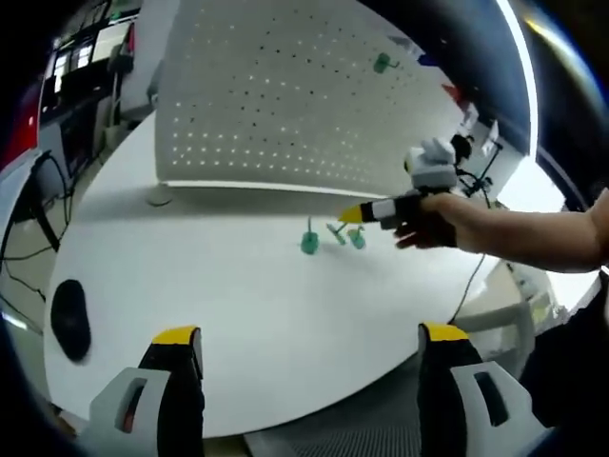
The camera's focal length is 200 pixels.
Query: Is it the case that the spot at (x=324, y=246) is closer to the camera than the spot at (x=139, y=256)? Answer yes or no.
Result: No.
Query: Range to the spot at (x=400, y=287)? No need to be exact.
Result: 13 inches.
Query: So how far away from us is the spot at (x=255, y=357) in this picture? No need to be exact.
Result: 7 inches.
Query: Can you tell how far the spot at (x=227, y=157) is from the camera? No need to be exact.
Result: 12 inches.
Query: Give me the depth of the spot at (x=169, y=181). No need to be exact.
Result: 12 inches.
